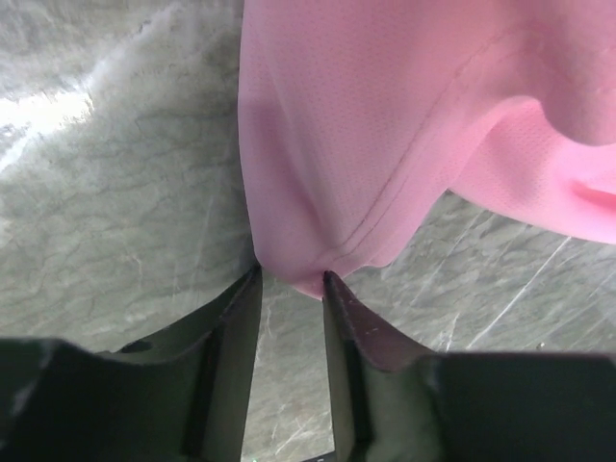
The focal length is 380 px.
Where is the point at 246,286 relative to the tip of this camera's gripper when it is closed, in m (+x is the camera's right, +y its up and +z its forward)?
(-0.013, 0.001, -0.027)

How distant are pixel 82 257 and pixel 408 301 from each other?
0.149 m

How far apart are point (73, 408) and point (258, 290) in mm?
97

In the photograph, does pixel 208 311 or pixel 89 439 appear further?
pixel 208 311

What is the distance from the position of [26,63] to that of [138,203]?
0.045 metres

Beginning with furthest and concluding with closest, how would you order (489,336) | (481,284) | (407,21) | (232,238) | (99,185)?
(489,336) → (481,284) → (232,238) → (99,185) → (407,21)

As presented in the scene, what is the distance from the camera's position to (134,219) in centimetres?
12.0

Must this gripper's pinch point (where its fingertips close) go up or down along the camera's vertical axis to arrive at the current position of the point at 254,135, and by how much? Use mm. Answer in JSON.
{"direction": "up", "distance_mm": 46}

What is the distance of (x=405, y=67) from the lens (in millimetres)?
92

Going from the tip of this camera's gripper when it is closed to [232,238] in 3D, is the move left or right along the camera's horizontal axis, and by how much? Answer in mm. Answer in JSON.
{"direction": "left", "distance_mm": 21}

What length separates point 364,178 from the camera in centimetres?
11.3

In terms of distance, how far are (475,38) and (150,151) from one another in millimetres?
90

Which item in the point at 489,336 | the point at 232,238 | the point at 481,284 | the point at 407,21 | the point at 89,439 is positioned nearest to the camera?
the point at 89,439

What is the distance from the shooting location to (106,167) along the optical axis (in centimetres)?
10.7

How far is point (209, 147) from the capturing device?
11.2 centimetres

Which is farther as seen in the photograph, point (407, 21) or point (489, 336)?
point (489, 336)

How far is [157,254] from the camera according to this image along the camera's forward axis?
0.428 ft

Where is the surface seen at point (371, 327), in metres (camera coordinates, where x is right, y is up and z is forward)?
(0.015, -0.022, 0.089)

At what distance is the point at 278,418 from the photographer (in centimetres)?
23.5

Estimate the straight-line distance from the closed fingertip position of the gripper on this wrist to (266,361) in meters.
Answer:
0.065

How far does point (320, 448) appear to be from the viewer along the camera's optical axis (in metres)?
0.287

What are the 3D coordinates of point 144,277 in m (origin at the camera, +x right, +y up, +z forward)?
(-0.058, -0.016, 0.135)

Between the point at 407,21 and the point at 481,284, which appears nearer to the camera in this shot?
the point at 407,21

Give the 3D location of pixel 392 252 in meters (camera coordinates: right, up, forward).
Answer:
(0.033, -0.008, 0.148)

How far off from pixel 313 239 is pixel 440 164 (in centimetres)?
4.8

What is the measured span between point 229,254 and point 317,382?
118 mm

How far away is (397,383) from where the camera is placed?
0.038m
